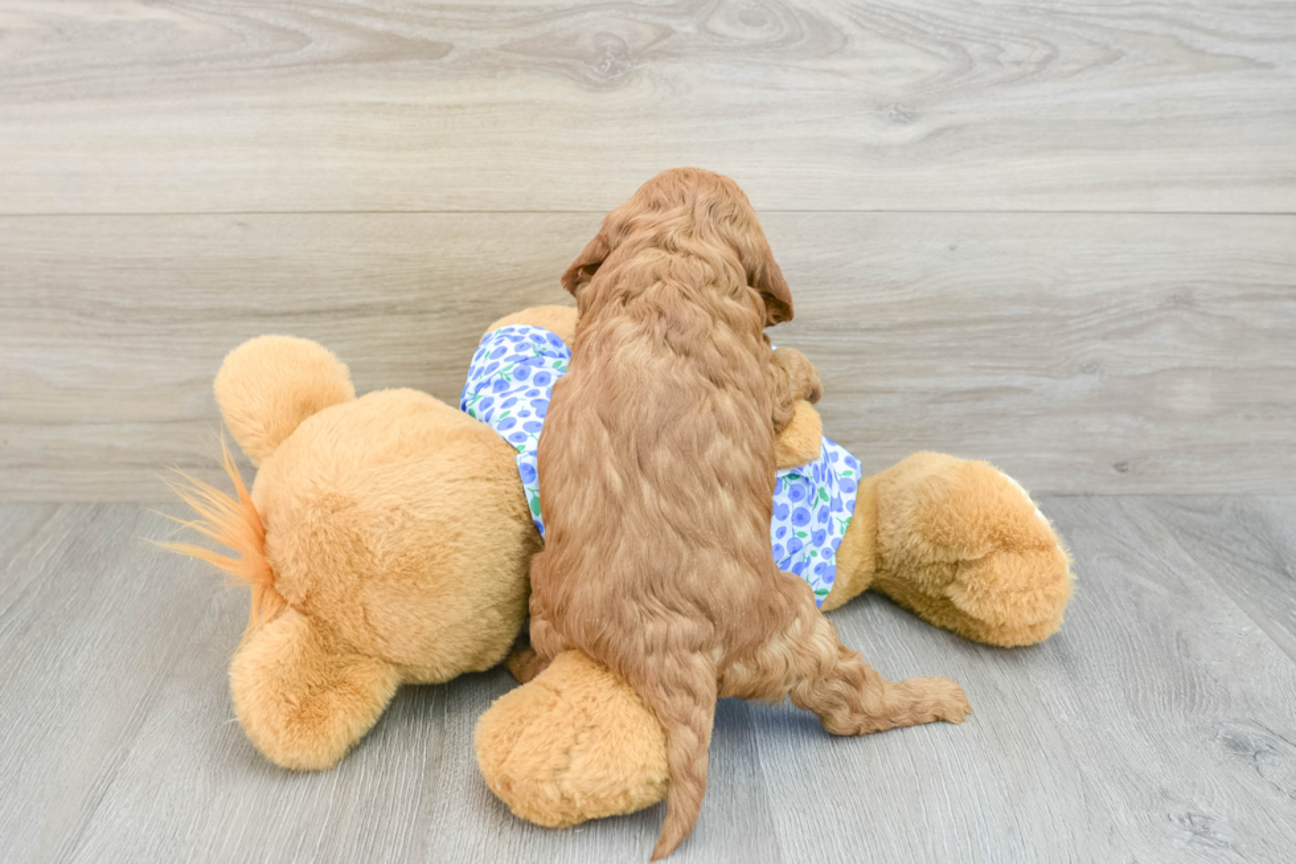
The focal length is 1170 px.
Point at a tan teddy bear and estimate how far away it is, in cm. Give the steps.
Pixel: (462, 539)
Edge pixels: (171, 545), (1063, 592)
Span in the image = √((1063 - 171)² + (592 - 545)²) = 893 px
Real span ≈ 52.1 cm
Distance = focal length · real span / span in the image = 1170 · 52.1 / 893 = 68.3 cm
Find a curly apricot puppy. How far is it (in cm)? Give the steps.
Pixel: (689, 486)
Edge pixels: (642, 189), (689, 830)
Span in the image = √((689 - 642)² + (830 - 189)²) = 643 px
Real span ≈ 34.6 cm
Distance = focal length · real span / span in the image = 1170 · 34.6 / 643 = 63.0 cm
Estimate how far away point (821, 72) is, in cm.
83.8
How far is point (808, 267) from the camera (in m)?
0.887
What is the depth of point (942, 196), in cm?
87.5
